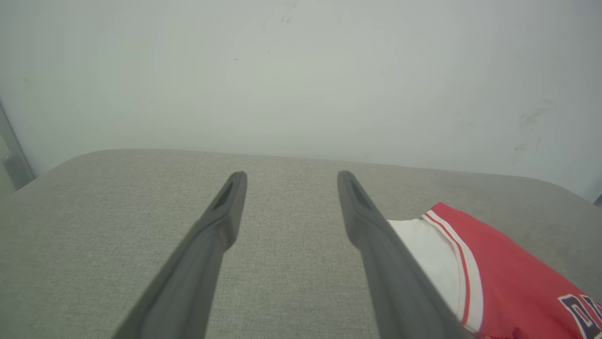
Question: Need the closer of the spot at [400, 302] and the spot at [546, 195] to the camera.
Answer: the spot at [400, 302]

Question: Straight-line distance, the spot at [546, 195] to the spot at [400, 302]? (Unit: meters) Roughly is fine.
Answer: 0.64 meters

Question: i need the depth for the spot at [268, 76]
(Unit: meters) Roughly is fine.
Answer: 0.55 meters

Question: Along the viewing direction, how far away is the spot at [128, 143]? (Unit: meters) Roughly is fine.
Answer: 0.61 meters

Question: Depth reading at the spot at [92, 275]? (Unit: meters) Roughly is fine.
Answer: 0.21 meters

Question: Estimate the true distance between the spot at [268, 76] and the spot at [128, 143]. (Unit: meters) Roughly is fine.
Answer: 0.42 meters

Question: Give me the direct distance from the spot at [298, 289] to the spot at [291, 263]. (Unit: meters) Roughly is fine.
Answer: 0.03 meters

